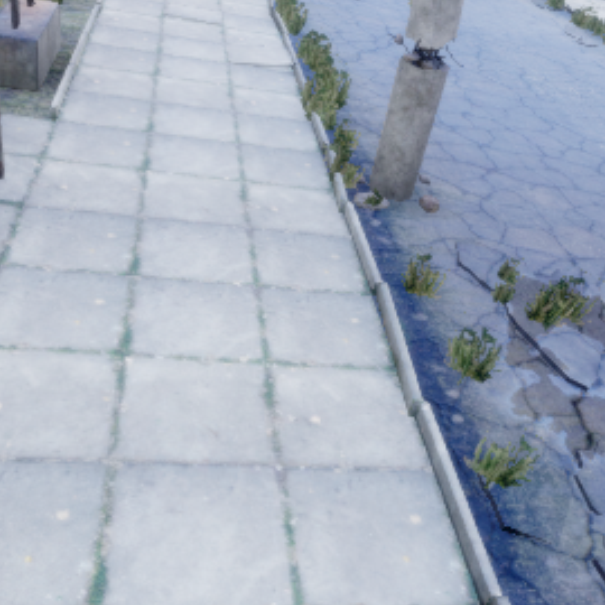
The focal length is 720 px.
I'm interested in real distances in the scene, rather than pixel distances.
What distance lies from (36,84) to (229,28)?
16.0ft

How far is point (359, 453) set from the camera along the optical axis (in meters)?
4.58

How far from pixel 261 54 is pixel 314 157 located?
366 cm

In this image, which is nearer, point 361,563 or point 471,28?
point 361,563

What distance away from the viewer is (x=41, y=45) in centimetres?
855

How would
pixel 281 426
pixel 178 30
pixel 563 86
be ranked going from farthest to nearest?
pixel 563 86 > pixel 178 30 > pixel 281 426

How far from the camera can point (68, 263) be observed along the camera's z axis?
578cm

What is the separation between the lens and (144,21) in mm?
11900

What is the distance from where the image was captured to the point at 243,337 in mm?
5382

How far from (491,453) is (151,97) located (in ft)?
21.2

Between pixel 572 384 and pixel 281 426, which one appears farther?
pixel 572 384

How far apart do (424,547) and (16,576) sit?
2175 mm

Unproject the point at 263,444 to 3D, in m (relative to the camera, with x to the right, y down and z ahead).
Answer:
(-0.25, 0.90, 4.49)

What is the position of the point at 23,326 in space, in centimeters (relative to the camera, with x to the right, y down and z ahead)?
(-195, 17, 504)

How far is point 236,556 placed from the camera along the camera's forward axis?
12.4ft

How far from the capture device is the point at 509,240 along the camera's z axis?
7591mm

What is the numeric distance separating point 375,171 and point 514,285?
6.90ft

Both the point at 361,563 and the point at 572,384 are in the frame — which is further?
the point at 572,384

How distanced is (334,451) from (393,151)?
406 cm

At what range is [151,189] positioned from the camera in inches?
279

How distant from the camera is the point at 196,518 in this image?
12.9 ft

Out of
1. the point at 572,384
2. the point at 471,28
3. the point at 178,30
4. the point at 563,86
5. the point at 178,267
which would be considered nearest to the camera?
the point at 572,384

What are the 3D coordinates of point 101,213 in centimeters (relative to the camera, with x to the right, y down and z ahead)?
(-180, -79, 652)
